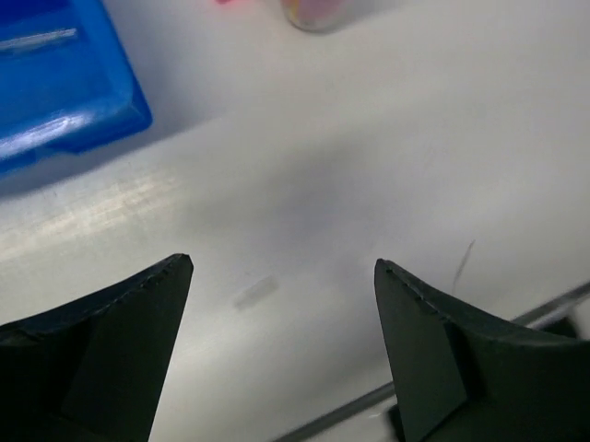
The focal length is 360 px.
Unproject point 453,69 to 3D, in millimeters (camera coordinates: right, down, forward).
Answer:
(126, -124, 287)

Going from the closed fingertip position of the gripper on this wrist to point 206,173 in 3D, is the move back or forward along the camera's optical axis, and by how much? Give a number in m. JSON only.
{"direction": "forward", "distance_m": 0.107}

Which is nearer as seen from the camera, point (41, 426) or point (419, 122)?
point (41, 426)

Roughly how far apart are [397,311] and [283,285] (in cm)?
16.8

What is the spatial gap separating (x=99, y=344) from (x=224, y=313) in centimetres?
19.1

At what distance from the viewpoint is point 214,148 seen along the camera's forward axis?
0.838 feet

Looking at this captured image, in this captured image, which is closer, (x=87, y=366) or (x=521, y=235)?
(x=87, y=366)

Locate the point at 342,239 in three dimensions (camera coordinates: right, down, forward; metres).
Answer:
(0.037, 0.012, 0.281)

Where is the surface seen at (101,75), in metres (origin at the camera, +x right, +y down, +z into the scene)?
(-0.125, -0.096, 0.231)

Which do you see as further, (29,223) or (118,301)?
(29,223)

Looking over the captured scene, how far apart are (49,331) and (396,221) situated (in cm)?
25.5

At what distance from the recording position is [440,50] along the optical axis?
283 mm

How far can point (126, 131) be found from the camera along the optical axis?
0.752ft

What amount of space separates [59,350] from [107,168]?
0.662 feet

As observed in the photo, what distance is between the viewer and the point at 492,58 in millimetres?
293

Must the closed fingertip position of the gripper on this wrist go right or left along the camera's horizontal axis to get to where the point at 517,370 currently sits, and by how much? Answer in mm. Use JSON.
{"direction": "right", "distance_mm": 39}

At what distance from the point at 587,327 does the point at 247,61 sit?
1.272 ft

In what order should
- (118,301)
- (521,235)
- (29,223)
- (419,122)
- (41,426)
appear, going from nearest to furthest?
(41,426) < (118,301) < (29,223) < (419,122) < (521,235)

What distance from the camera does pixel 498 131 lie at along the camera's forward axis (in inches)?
11.81

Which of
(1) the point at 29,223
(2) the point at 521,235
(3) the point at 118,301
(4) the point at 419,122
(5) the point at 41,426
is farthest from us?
(2) the point at 521,235

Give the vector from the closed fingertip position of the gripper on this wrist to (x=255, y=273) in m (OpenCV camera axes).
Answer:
(-0.023, 0.020, 0.121)

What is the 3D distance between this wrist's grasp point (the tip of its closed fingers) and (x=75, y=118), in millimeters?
116

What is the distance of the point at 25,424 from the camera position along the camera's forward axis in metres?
0.07

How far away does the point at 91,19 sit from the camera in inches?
6.50

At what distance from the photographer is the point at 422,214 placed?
0.962 ft

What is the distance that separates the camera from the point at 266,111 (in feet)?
0.85

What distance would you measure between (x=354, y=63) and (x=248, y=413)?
281mm
